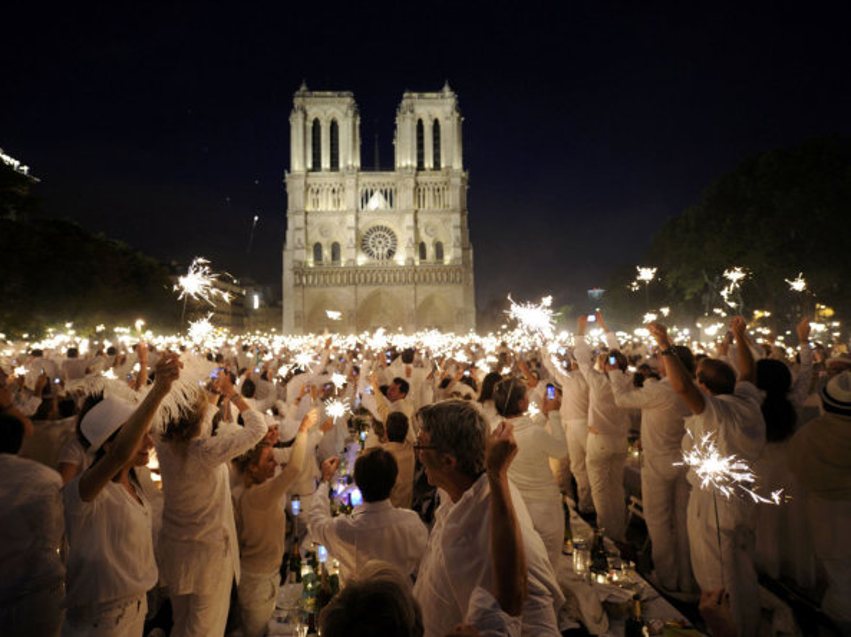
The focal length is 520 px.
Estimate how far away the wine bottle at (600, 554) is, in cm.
385.0
